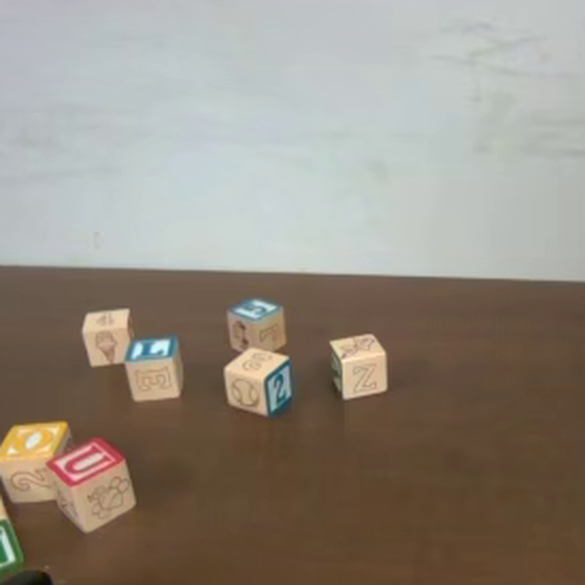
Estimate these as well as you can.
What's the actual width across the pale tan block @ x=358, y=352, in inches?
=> 1.3 inches.
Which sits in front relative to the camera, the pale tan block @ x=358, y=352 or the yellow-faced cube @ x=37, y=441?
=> The yellow-faced cube.
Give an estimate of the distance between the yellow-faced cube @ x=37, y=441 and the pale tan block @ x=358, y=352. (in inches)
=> 7.6 inches.
